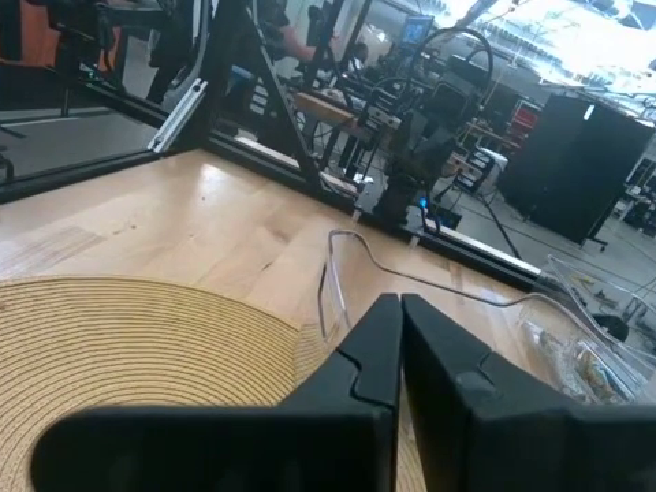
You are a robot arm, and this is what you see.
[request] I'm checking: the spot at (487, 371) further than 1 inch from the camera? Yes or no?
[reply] yes
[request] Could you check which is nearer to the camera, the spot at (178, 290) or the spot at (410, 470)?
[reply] The spot at (410, 470) is nearer the lens.
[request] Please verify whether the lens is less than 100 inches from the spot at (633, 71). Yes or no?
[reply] no
